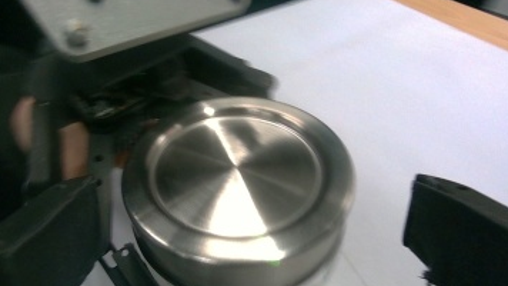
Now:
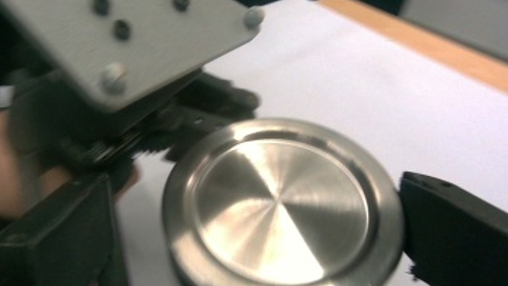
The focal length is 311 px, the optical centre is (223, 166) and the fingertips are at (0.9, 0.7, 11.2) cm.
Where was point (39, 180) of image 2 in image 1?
[58, 132]
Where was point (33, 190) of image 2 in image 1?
[50, 139]
